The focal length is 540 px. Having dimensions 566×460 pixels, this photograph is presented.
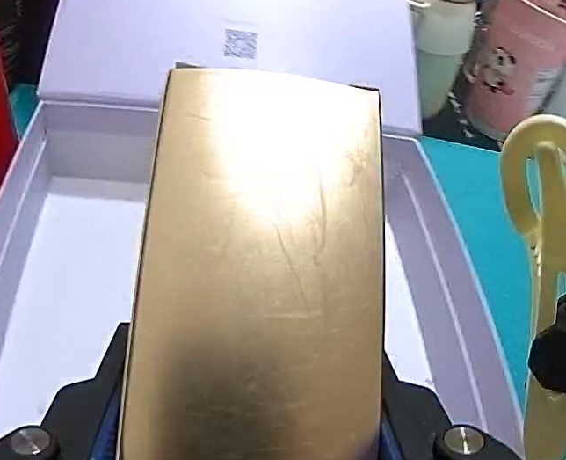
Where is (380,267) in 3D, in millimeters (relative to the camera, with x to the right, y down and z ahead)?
(18, 7, 97)

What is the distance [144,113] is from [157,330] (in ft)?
0.72

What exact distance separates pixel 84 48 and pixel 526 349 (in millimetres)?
309

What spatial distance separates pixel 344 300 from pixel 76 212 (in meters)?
0.24

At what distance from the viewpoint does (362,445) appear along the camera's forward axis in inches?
3.38

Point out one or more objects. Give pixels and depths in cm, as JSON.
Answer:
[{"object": "clip", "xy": [558, 272], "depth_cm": 12.3}, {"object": "flat gold box", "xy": [255, 333], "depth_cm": 8.8}]

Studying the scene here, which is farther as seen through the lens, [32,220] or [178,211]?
[32,220]

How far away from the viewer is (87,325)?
0.802 feet

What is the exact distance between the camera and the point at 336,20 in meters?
0.32

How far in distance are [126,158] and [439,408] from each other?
251mm

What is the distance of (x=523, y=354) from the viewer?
0.29m

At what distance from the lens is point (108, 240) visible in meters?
0.28

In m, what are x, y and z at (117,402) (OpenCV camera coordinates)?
(-0.028, 0.030, 0.088)

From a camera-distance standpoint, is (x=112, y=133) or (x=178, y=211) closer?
(x=178, y=211)

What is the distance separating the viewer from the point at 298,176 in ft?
0.32

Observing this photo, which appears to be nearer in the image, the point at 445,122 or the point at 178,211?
the point at 178,211

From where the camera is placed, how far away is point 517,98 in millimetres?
425

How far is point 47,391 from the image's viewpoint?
0.22 metres
